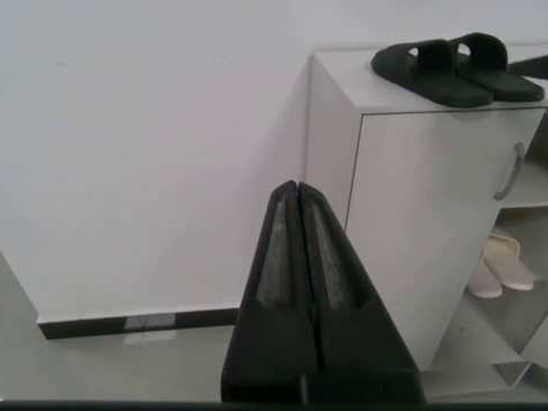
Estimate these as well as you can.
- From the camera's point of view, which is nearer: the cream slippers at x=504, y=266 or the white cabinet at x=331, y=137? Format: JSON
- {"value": "white cabinet"}
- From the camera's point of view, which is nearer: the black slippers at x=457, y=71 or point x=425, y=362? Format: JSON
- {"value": "black slippers at x=457, y=71"}
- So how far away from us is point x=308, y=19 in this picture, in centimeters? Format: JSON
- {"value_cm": 48.7}
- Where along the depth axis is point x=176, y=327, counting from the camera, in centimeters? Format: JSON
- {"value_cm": 81.6}
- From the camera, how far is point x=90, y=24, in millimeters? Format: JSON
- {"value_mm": 460}
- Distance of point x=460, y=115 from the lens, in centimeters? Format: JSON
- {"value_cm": 36.9}
